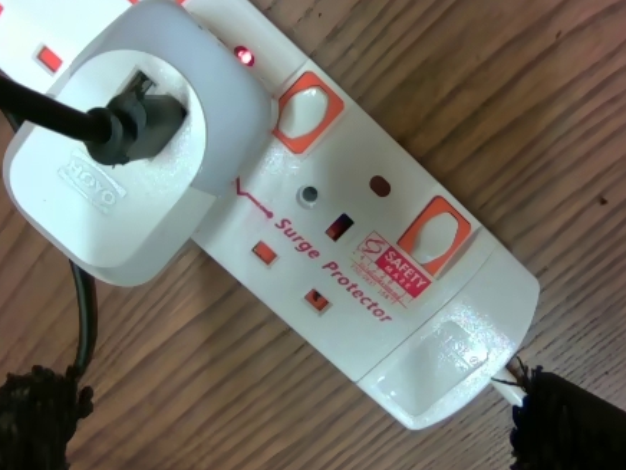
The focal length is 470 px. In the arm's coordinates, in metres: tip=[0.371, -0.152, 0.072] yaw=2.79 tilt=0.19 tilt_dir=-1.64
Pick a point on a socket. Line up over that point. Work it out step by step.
Socket: at (348, 256)
Where the gripper would land: (311, 297)
Gap right in the picture ≈ 0.011 m
Gap up in the picture ≈ 0.014 m
Picture right, in the arm's axes = (cos(yaw), sin(yaw)) = (cos(2.79), sin(2.79)) = (-0.939, 0.344)
Picture up, in the arm's axes = (-sin(yaw), cos(yaw)) = (-0.344, -0.939)
Move = gap right · picture right + gap up · picture up = 0.011 · (-0.939, 0.344) + 0.014 · (-0.344, -0.939) = (-0.015, -0.009) m
Goal = tip + move = (0.371, -0.152) + (-0.015, -0.009) = (0.356, -0.161) m
Distance to move = √((-0.015)² + (-0.009)²) = 0.017 m
Lined up already (within 0.02 m)? 0.017 < 0.02, so yes
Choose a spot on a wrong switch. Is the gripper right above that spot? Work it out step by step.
Wrong switch: at (306, 112)
Where the gripper would land: (311, 297)
Gap right in the picture ≈ -0.002 m
Gap up in the picture ≈ 0.056 m
Picture right, in the arm's axes = (cos(yaw), sin(yaw)) = (cos(2.79), sin(2.79)) = (-0.939, 0.344)
Picture up, in the arm's axes = (-sin(yaw), cos(yaw)) = (-0.344, -0.939)
Move = gap right · picture right + gap up · picture up = -0.002 · (-0.939, 0.344) + 0.056 · (-0.344, -0.939) = (-0.017, -0.053) m
Goal = tip + move = (0.371, -0.152) + (-0.017, -0.053) = (0.354, -0.205) m
Distance to move = √((-0.017)² + (-0.053)²) = 0.056 m
Lined up (within 0.02 m)? 0.056 ≥ 0.02, so no
